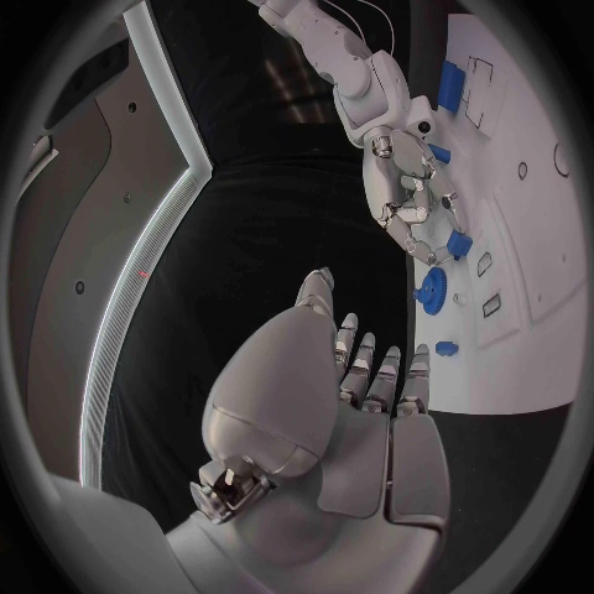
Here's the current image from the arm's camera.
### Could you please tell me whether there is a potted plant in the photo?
No, there is no potted plant in the photo.

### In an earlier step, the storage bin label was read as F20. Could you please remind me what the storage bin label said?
The storage bin label said F20.

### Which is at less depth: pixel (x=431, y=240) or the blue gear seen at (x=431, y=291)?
The blue gear seen at (x=431, y=291) is nearer.

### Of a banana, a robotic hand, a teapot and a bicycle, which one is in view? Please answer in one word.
Hand

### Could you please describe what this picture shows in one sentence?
The picture shows a robotic hand in the foreground and another robotic arm reaching toward small blue parts on a white surface, with black fabric between them.

